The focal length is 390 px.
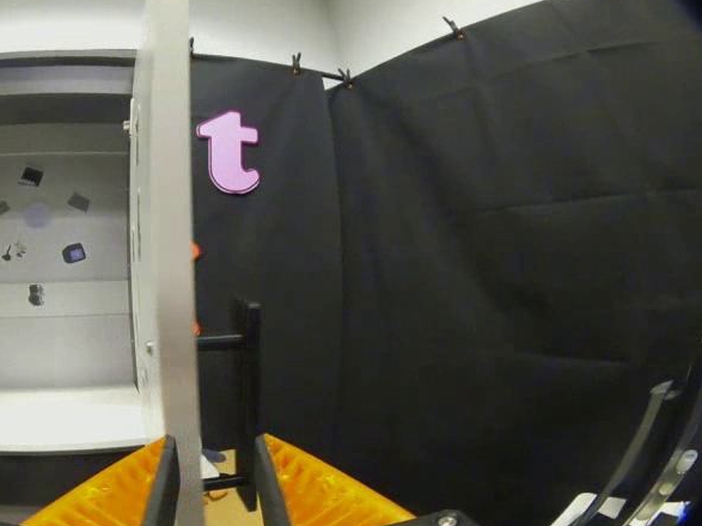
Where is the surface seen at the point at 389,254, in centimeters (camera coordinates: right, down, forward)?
(12.0, -3.1, 120.3)

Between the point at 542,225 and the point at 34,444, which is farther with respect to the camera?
the point at 542,225

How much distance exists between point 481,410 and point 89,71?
3.798 feet

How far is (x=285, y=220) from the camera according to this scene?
1.18 metres

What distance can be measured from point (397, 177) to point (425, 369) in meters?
0.65

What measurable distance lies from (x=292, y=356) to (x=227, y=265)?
1.238 feet

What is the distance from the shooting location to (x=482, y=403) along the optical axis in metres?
0.93

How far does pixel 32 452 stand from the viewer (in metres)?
0.33

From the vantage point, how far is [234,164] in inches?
43.26

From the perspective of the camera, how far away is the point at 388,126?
1210 mm

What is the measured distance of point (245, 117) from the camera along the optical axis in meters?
1.13

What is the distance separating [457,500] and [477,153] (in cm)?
106.8

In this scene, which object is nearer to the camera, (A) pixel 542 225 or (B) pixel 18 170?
(B) pixel 18 170

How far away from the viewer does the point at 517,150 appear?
2.937 ft

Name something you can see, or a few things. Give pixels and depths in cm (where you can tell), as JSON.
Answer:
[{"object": "black upright stand", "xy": [246, 393]}, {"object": "white shelf", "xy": [41, 420], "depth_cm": 39.6}]

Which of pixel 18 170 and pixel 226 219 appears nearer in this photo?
pixel 18 170

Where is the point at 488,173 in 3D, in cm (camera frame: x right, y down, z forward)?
(37.5, -25.8, 96.3)

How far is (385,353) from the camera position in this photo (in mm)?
1181
